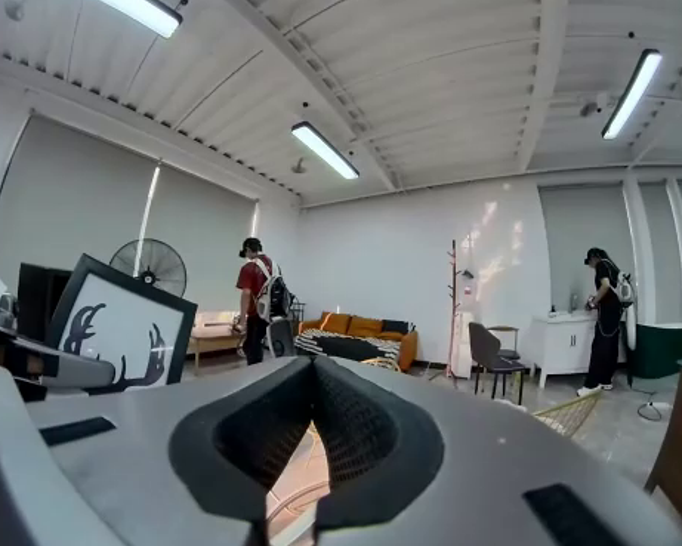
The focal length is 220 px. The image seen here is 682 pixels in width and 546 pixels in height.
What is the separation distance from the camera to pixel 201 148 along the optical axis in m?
2.427

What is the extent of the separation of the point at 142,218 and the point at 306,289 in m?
2.993

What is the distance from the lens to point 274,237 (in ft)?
13.049

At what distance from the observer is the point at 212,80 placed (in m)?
1.426

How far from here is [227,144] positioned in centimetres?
248.5

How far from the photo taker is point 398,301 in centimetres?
343.7

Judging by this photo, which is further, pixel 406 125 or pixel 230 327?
pixel 230 327

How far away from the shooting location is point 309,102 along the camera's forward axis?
1856mm

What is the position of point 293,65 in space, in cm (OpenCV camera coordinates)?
(-31.5, -155.4, 124.7)

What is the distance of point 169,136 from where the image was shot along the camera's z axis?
2.007m

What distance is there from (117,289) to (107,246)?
2934mm

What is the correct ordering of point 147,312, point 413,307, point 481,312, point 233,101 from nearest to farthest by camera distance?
point 147,312, point 233,101, point 481,312, point 413,307

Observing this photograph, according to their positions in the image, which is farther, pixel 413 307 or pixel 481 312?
pixel 413 307

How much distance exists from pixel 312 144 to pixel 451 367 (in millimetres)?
3111

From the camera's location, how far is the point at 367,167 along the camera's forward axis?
10.444 feet

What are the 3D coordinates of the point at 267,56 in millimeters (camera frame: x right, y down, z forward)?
(-556, -1753, 1269)

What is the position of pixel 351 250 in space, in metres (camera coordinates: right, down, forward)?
(0.186, -0.388, 3.928)

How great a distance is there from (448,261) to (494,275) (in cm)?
65.9

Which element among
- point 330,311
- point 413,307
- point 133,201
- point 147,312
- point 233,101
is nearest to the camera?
point 147,312

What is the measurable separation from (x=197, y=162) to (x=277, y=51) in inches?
85.74

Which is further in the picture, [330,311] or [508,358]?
[330,311]

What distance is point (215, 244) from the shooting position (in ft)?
9.953

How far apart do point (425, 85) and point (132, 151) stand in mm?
3376
